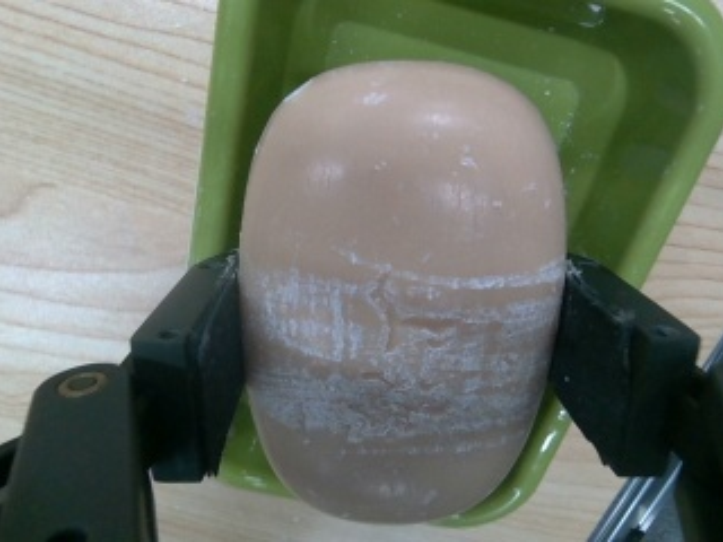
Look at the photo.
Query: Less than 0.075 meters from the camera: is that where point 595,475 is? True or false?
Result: False
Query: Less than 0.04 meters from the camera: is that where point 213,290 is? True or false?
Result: False
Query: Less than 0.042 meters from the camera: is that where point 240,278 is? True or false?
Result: False
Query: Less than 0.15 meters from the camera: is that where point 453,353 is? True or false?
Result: True
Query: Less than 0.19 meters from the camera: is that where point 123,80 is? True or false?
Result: True
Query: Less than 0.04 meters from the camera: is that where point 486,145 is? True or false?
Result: False
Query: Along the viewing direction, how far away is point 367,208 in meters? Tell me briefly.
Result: Depth: 0.068 meters.
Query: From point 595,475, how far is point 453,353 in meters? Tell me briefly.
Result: Roughly 0.125 meters in a straight line.
